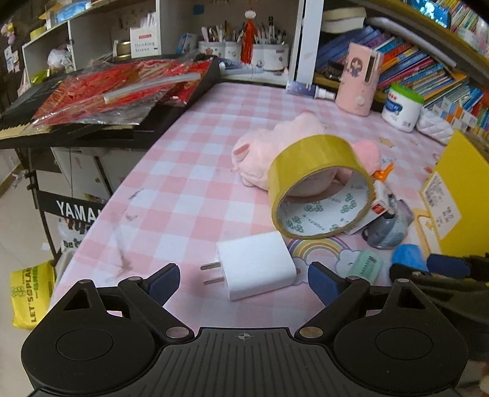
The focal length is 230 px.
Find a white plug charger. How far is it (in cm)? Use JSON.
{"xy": [257, 266], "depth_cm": 16.0}
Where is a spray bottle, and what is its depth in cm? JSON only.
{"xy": [309, 90], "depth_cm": 46.8}
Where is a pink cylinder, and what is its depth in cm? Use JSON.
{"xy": [359, 82], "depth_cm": 39.1}
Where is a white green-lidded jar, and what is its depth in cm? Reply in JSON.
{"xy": [402, 107], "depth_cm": 39.3}
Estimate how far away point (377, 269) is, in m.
0.17
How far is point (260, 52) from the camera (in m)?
0.59
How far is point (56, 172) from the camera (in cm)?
138.5
